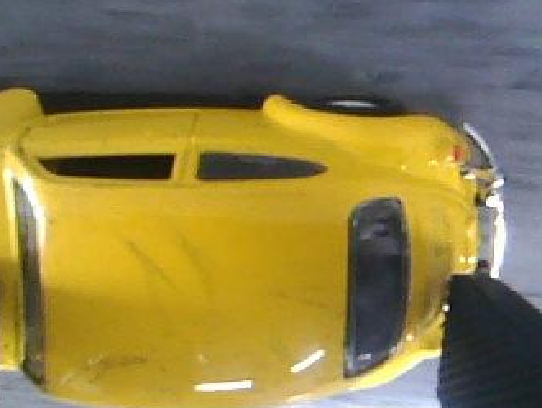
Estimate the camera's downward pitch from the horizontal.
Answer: approximately 74°
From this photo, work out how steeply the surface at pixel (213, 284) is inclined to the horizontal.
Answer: approximately 9°
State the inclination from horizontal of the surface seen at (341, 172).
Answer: approximately 58°
